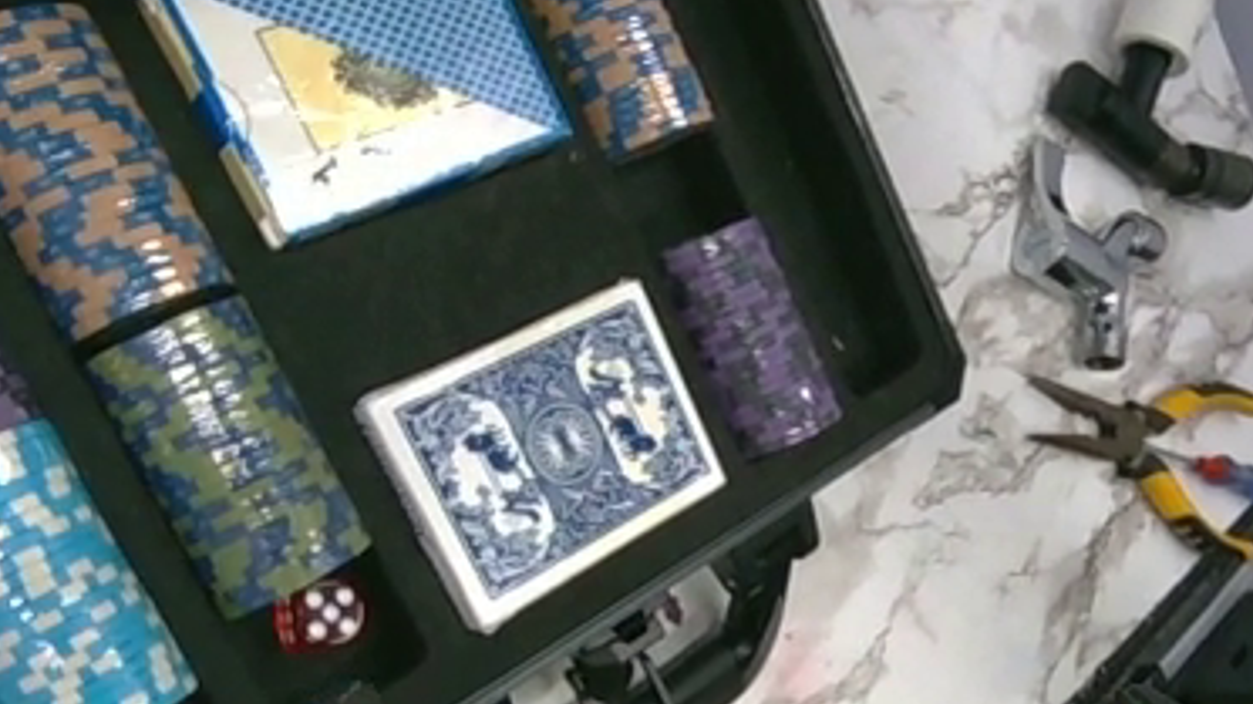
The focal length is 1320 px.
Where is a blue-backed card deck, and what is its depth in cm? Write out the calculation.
Position in the image: (540, 449)
Endpoints: (497, 346), (602, 557)
Span in the image = sqrt((602 - 497)^2 + (557 - 346)^2) = 236 px
Physical span: about 6.3 cm
Depth = focal length * physical span / span in the image = 1320 * 6.3 / 236 = 35.2 cm
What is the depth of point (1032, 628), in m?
0.56
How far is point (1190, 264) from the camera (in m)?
0.65
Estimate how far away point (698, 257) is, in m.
0.39
